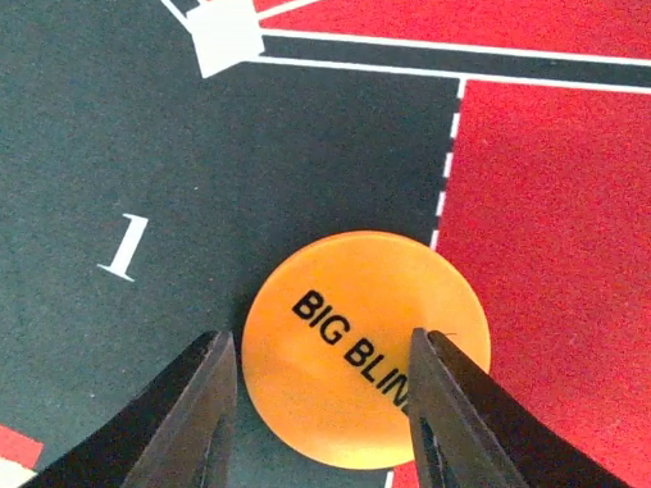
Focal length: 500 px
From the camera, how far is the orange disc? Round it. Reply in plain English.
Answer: Relative to the camera, the orange disc sits at a depth of 0.10 m.
